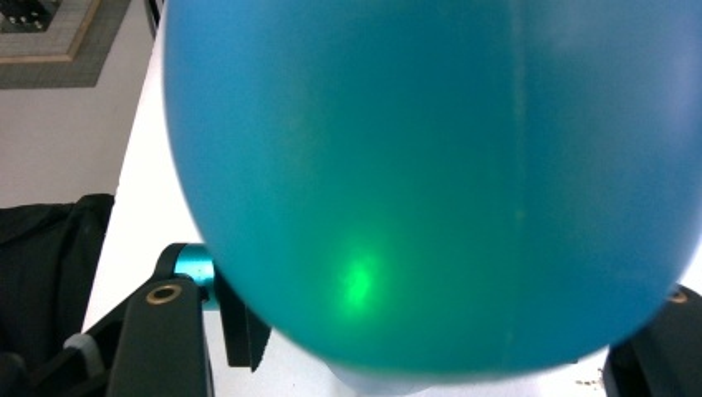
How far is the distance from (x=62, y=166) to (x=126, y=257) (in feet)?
2.966

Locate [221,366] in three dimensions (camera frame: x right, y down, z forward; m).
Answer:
(-0.060, 0.078, 0.167)

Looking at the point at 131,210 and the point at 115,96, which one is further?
the point at 115,96

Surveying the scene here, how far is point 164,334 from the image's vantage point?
2.50 inches

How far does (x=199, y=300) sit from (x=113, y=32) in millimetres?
1357

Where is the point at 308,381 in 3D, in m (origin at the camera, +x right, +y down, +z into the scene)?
(-0.019, 0.083, 0.163)

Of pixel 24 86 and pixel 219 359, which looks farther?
pixel 24 86

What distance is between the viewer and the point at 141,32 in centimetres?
110.3

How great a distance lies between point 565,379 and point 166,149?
9.82 inches

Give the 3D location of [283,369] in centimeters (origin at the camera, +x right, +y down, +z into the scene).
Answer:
(-3.0, 7.9, 16.5)

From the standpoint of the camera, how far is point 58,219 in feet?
1.050

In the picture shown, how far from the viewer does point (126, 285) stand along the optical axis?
18.7 centimetres

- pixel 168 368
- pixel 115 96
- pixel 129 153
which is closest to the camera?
pixel 168 368

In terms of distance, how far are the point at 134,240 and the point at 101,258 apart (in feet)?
0.062

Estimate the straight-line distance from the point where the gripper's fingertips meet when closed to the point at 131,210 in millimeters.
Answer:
165

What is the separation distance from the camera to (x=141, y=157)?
22.4 cm

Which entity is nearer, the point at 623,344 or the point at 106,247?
the point at 623,344

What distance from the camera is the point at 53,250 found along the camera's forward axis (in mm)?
298

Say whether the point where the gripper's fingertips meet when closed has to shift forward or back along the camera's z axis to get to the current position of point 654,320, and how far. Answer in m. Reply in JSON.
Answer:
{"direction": "back", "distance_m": 0.043}

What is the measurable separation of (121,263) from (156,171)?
5.9 centimetres

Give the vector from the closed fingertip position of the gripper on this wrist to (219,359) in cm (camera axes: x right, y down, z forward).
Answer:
(-7.0, 6.7, 5.6)

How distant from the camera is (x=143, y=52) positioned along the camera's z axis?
1.061 m

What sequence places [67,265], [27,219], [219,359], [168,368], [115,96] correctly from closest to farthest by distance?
[168,368]
[219,359]
[67,265]
[27,219]
[115,96]

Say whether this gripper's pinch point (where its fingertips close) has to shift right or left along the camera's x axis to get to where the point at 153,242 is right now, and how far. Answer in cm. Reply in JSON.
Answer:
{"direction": "left", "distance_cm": 11.7}

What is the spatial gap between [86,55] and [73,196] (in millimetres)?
493

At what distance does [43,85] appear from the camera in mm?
1003

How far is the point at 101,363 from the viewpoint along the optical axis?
0.246 feet
